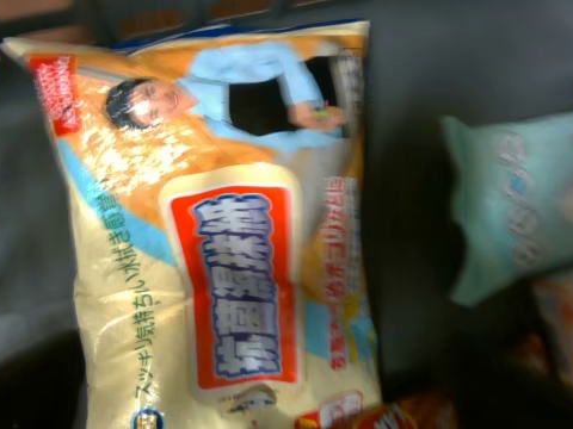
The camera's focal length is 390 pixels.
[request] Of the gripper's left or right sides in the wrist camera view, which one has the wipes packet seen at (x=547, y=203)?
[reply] right
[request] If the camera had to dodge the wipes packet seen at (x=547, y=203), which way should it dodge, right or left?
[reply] left
